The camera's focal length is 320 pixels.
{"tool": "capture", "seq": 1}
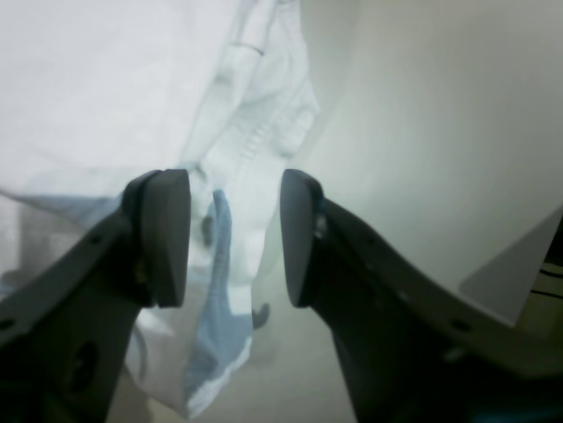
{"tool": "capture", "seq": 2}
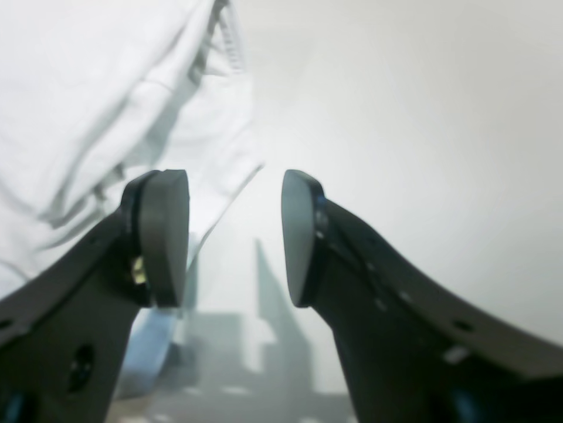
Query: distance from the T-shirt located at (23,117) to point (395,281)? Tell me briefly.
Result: About 200 millimeters, straight-line.
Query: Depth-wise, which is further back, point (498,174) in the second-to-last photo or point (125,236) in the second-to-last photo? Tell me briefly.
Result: Point (498,174) in the second-to-last photo, by depth.
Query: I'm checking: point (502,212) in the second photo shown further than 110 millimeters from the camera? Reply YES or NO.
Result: YES
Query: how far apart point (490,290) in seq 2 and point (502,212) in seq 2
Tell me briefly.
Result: They're about 48 millimeters apart.
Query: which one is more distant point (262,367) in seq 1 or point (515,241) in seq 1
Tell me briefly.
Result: Point (515,241) in seq 1, by depth.
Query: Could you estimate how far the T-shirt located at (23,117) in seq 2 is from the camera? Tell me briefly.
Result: The camera is 162 millimeters from the T-shirt located at (23,117) in seq 2.
